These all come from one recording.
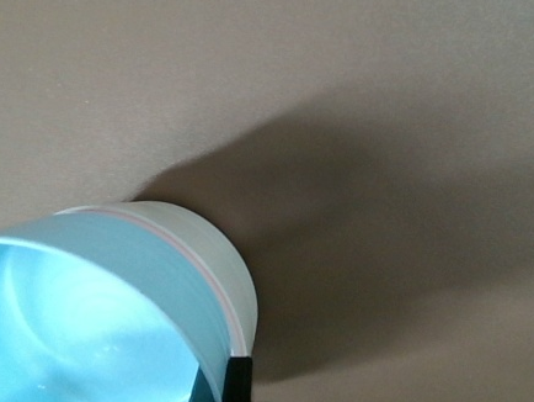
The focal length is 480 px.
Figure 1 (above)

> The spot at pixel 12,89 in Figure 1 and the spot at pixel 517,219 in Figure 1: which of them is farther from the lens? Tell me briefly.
the spot at pixel 12,89 in Figure 1
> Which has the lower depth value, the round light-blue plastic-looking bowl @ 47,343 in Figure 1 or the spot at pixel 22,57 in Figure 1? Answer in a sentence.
The round light-blue plastic-looking bowl @ 47,343 in Figure 1 is nearer.
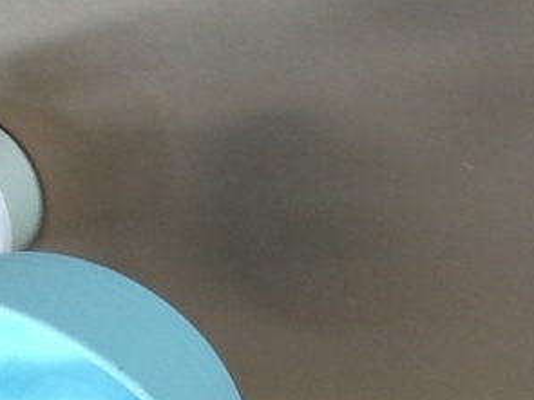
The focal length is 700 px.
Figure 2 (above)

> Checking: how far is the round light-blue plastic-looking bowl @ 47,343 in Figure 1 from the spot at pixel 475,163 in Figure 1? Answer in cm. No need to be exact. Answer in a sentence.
They're about 18 centimetres apart.
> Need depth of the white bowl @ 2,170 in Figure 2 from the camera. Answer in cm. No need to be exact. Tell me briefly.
43 centimetres.
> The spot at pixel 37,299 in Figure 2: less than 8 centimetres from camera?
No
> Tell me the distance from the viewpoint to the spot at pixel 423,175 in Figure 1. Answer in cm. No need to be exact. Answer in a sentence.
It's about 19 centimetres away.
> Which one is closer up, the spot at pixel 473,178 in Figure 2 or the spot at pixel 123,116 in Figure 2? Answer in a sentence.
The spot at pixel 473,178 in Figure 2 is closer.
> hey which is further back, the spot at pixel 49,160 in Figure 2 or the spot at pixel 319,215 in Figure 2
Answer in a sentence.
That would be the spot at pixel 49,160 in Figure 2.
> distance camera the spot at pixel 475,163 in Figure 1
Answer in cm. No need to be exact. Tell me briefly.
Depth: 18 centimetres.
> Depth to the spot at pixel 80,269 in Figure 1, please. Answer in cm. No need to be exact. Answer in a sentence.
It's 17 centimetres away.
